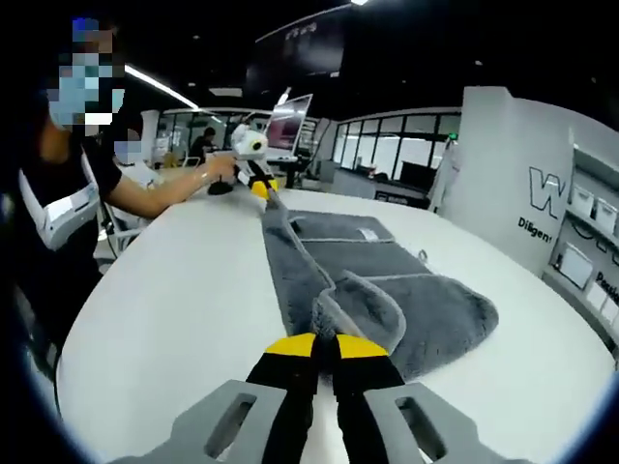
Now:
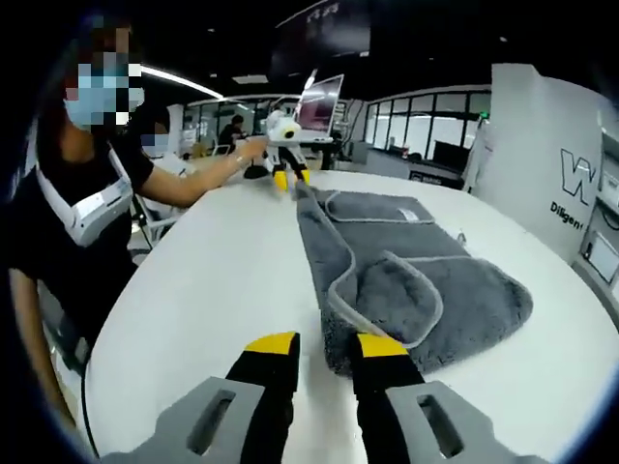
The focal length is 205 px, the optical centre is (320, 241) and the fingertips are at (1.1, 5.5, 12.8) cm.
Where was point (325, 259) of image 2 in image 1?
[292, 276]
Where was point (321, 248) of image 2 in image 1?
[288, 265]
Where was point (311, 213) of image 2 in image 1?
[279, 229]
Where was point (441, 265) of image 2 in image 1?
[402, 283]
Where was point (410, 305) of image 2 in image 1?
[373, 322]
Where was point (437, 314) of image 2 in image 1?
[401, 330]
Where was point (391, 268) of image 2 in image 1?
[351, 286]
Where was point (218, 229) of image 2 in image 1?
[181, 243]
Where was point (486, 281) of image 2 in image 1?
[448, 297]
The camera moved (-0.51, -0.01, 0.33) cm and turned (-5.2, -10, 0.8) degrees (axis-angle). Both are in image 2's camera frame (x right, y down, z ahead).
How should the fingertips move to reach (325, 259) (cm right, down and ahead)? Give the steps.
In image 1: (292, 276)
Lens distortion: small
With the camera's turn undone = (292, 276) rotated by (5.2, 10, -0.8) degrees = (328, 257)
Shift in x = 328 - 325 = 3 px, too small to triangulate
Estimated depth ≈ 24.5 cm
Right of the camera = (x - centre x) * depth / focal length = (325 - 320) * 24.5 / 205 = 0.6 cm
Down from the camera = (y - centre y) * depth / focal length = (259 - 241) * 24.5 / 205 = 2.2 cm
Offset = (right, down, depth) - fingertips = (0.6, 2.2, 24.5) - (1.1, 5.5, 12.8) = (-0.5, -3.3, 11.7) cm
If I closed now, would that point be between the fingertips? no
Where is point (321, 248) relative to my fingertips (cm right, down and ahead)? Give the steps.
In image 1: (288, 265)
Lens distortion: small
With the camera's turn undone = (288, 265) rotated by (5.2, 10, -0.8) degrees = (324, 246)
Shift in x = 324 - 321 = 3 px, too small to triangulate
Estimated depth ≈ 26.4 cm
Right of the camera = (x - centre x) * depth / focal length = (321 - 320) * 26.4 / 205 = 0.1 cm
Down from the camera = (y - centre y) * depth / focal length = (248 - 241) * 26.4 / 205 = 0.9 cm
Offset = (right, down, depth) - fingertips = (0.1, 0.9, 26.4) - (1.1, 5.5, 12.8) = (-1.0, -4.6, 13.6) cm
If I closed now, would that point be between the fingertips? no
